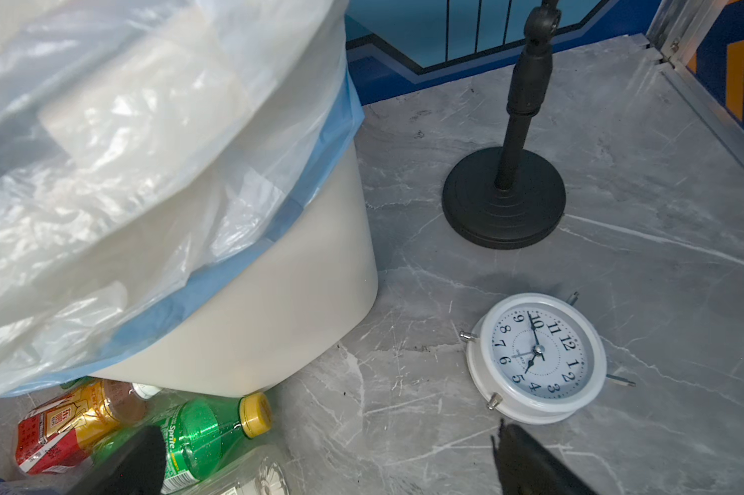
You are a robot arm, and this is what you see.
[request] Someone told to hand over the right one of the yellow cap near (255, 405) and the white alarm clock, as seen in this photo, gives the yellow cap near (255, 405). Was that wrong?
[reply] yes
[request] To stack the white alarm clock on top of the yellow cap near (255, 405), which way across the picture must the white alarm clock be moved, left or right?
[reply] left
